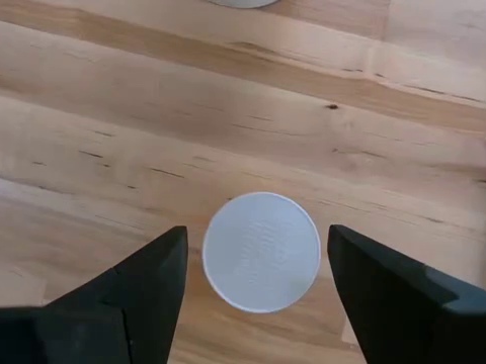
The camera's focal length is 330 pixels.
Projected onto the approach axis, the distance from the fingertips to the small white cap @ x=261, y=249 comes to 9 millimetres.
